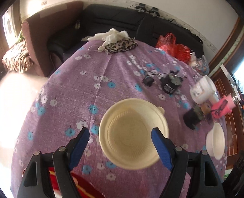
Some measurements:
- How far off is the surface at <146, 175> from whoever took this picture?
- 17.4 centimeters
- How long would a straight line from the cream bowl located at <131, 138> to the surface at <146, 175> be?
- 10.4 centimeters
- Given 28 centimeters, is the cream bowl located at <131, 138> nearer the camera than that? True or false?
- true
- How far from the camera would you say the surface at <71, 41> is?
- 88.1 centimeters
